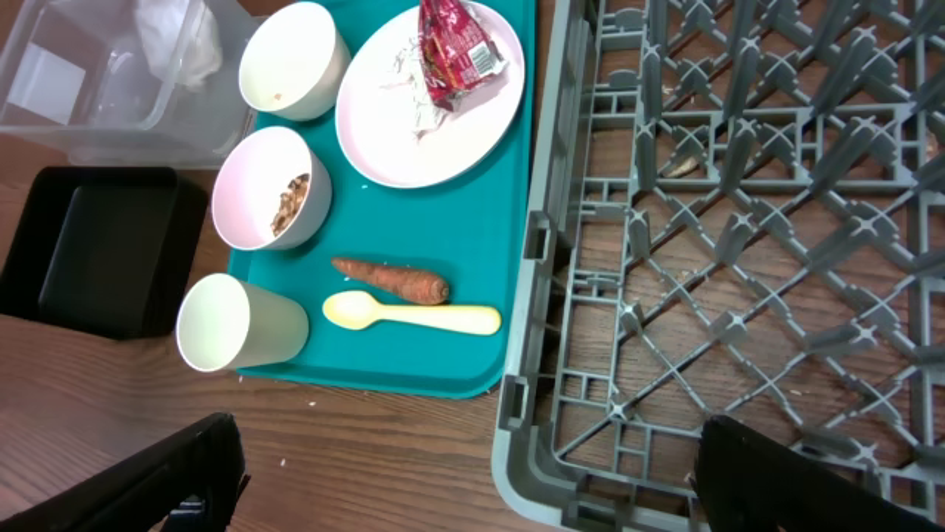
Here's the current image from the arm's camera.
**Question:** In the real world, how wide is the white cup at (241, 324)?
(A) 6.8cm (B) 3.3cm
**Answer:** A

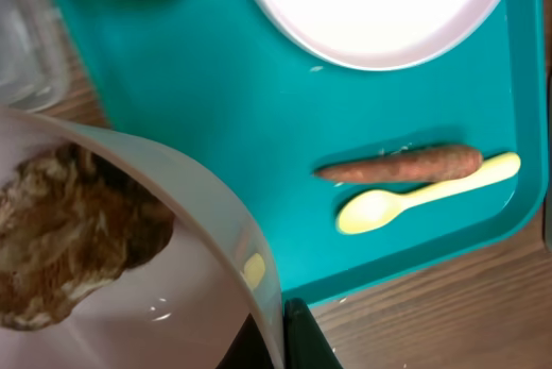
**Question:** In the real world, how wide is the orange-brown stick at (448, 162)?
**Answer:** 2.0cm.

